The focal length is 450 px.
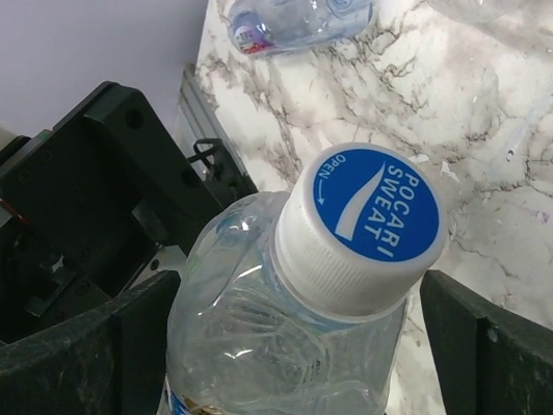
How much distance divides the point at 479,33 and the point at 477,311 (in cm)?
20.2

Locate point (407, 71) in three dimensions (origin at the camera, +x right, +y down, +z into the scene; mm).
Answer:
(88, -91, 296)

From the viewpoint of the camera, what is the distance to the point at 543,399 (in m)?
0.067

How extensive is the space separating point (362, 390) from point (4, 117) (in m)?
0.712

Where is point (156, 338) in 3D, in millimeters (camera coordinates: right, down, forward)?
(-34, 37, 130)

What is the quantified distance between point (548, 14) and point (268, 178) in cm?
31.6

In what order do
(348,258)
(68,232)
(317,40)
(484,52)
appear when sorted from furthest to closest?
(317,40), (484,52), (68,232), (348,258)

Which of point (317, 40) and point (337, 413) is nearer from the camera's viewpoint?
point (337, 413)

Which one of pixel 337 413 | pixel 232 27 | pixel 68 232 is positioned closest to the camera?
pixel 337 413

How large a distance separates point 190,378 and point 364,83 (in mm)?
272

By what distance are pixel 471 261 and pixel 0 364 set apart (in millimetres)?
238

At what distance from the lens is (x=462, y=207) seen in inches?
10.21

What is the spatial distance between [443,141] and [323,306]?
0.640 feet

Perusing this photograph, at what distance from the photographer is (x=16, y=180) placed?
16.1 centimetres

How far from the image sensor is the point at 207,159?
0.609 meters

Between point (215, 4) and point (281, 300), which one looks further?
point (215, 4)

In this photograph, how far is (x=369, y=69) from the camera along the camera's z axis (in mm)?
332

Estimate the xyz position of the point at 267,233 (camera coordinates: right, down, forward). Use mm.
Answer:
(-2, 7, 128)

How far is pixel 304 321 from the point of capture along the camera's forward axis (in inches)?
4.53

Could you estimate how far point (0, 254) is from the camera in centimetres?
16.9

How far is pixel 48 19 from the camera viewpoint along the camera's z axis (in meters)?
0.621

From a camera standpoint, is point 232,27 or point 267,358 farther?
point 232,27

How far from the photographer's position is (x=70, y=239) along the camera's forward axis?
18.3 centimetres
